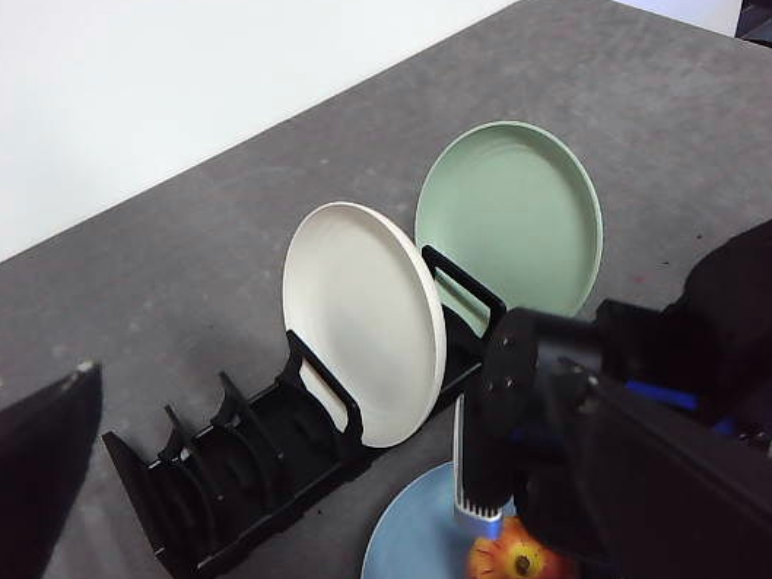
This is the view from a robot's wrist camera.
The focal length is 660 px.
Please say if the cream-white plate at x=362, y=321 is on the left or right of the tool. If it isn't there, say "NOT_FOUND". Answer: right
